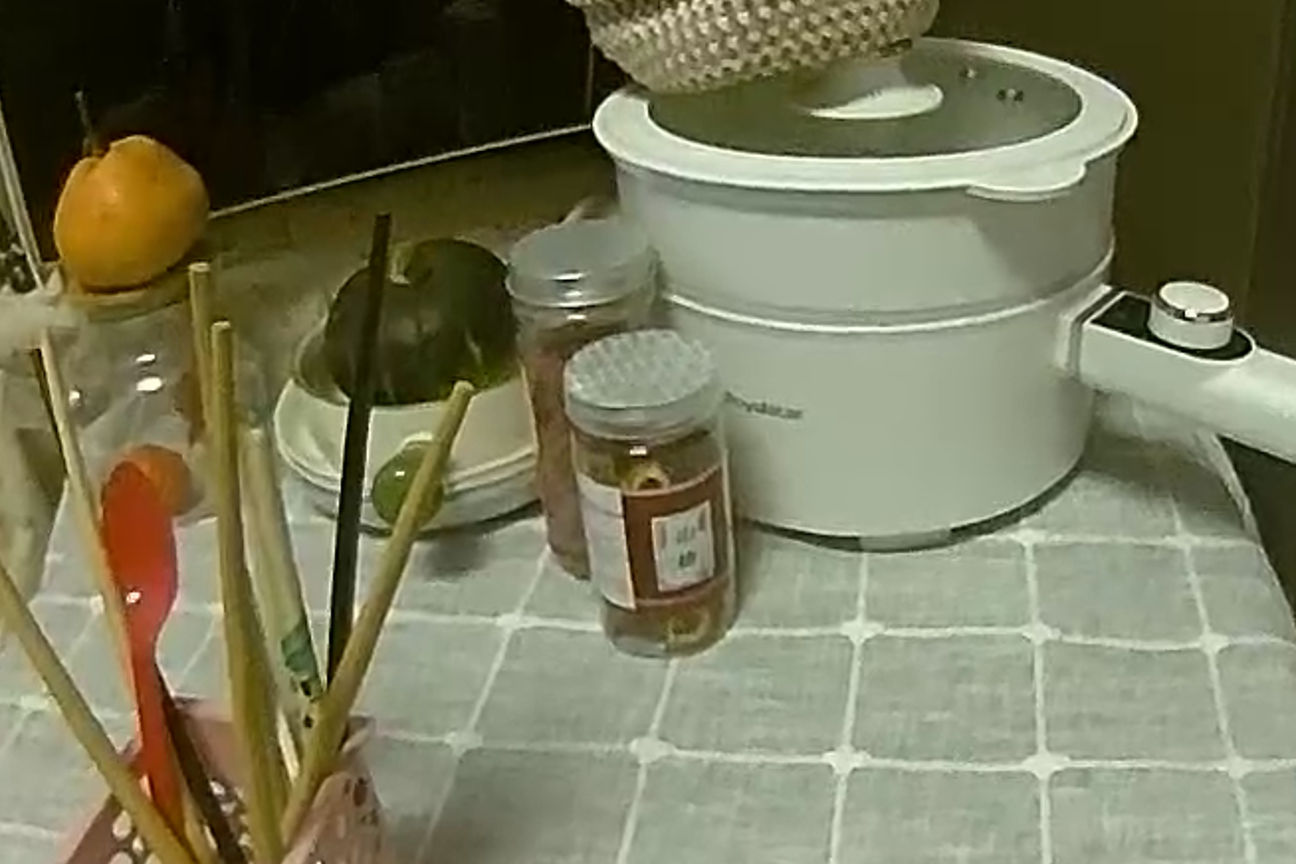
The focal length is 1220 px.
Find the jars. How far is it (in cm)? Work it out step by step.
Pixel: (650, 498)
Opposite edges: (637, 329), (669, 654)
Span in the image = sqrt((669 - 637)^2 + (654 - 329)^2) = 327 px
True span: about 12.9 cm
Depth = focal length * true span / span in the image = 1220 * 12.9 / 327 = 48.1 cm
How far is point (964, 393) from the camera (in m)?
0.487
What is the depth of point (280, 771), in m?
0.303
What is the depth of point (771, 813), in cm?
42.5
